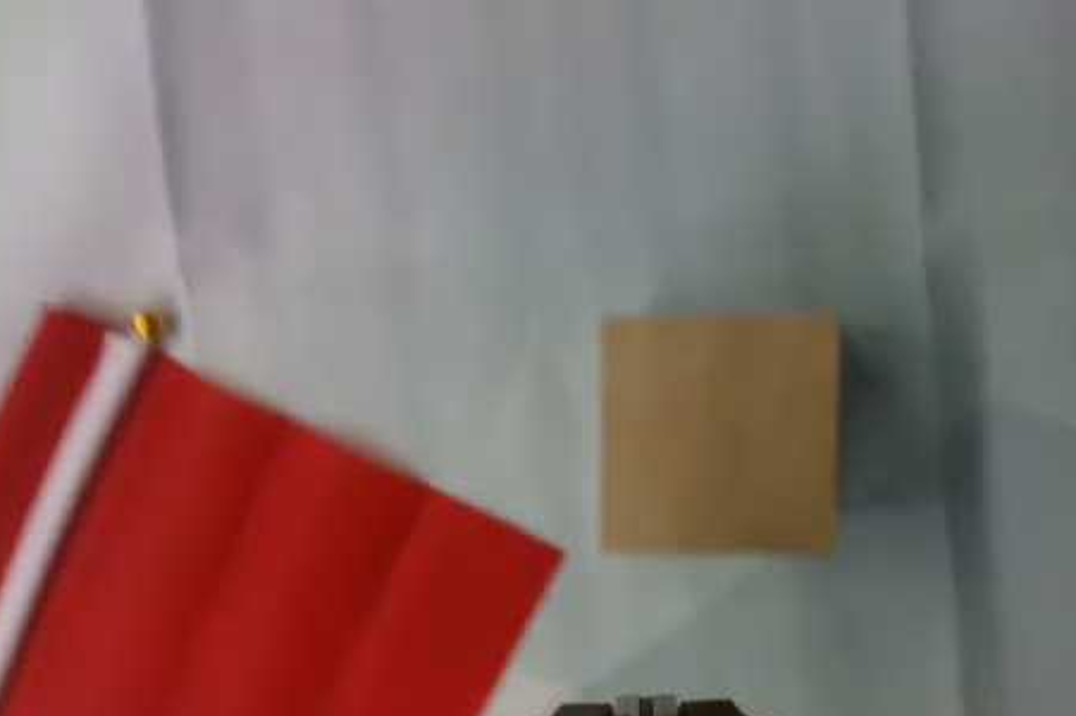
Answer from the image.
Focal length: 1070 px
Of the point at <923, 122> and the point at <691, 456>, the point at <923, 122> is lower.
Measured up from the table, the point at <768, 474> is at 60 millimeters.
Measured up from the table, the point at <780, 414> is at 60 millimeters.
